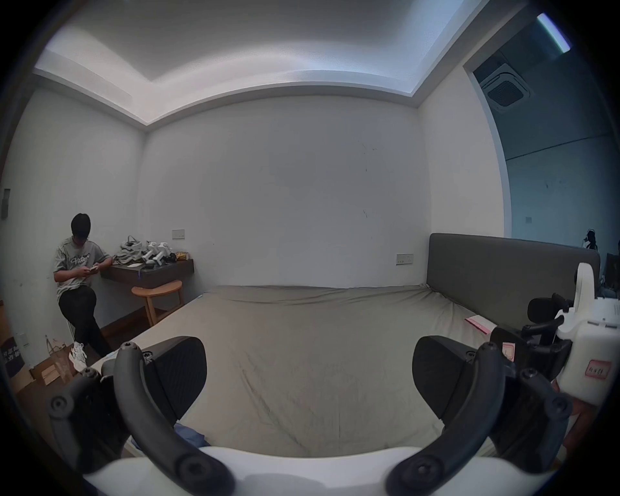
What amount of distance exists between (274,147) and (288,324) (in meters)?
1.413

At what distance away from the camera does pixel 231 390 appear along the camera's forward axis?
1.481 feet

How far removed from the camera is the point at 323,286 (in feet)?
5.099

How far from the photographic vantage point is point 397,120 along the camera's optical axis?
138.4 cm

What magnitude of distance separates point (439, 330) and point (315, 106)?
198.4cm

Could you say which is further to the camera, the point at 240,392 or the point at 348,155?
the point at 348,155

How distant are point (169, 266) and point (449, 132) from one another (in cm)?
257.5

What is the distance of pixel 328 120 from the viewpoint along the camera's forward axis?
55.31 inches

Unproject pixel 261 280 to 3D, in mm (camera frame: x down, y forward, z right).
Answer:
(283, 1563, -430)

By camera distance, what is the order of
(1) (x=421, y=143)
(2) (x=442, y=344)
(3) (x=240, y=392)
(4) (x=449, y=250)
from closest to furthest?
1. (2) (x=442, y=344)
2. (3) (x=240, y=392)
3. (4) (x=449, y=250)
4. (1) (x=421, y=143)

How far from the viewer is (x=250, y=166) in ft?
4.794

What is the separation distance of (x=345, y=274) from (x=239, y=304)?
2.900 ft

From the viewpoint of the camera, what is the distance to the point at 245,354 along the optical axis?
66.6 centimetres

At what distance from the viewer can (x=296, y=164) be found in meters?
1.454

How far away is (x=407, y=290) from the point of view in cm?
141.1

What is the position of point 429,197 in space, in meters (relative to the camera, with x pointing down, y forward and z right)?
(-0.480, 1.452, 1.125)

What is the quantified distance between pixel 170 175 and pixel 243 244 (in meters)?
1.163

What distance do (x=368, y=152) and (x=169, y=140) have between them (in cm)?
214.3

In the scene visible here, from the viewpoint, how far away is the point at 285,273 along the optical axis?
1551mm

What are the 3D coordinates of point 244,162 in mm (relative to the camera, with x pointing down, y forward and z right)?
(-767, 1458, -586)

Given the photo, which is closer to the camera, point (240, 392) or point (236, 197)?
point (240, 392)

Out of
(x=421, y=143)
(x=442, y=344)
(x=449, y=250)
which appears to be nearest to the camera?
(x=442, y=344)

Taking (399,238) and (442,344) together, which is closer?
(442,344)
